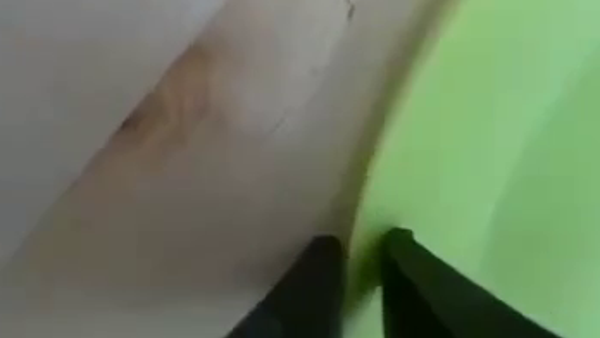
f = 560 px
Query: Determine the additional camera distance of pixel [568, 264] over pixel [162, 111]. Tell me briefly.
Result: 4.0 cm farther.
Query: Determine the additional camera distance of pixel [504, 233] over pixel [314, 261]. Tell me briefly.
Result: 2.6 cm farther.
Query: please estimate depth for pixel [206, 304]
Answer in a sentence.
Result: I'd estimate 10.2 cm.
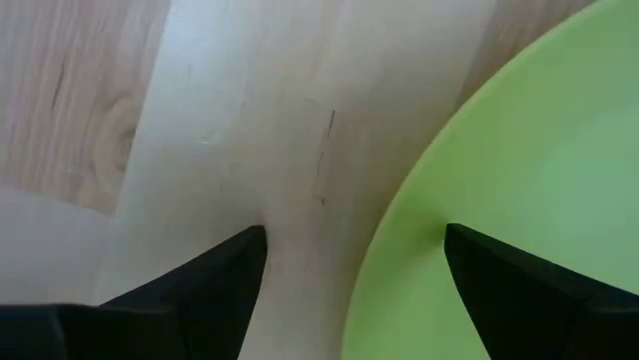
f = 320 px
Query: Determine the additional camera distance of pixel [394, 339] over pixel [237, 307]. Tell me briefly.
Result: 3.5 cm farther.
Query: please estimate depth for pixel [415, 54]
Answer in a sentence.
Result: I'd estimate 10.2 cm.
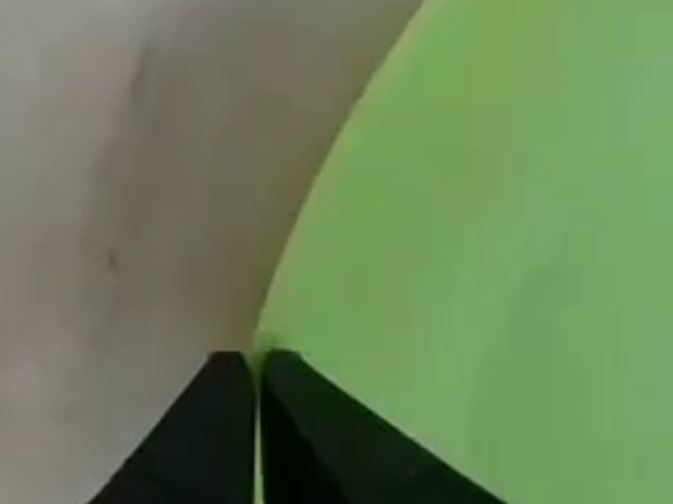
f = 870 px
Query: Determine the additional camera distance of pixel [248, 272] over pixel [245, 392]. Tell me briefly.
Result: 4.0 cm farther.
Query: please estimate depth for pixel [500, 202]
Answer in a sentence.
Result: I'd estimate 12.5 cm.
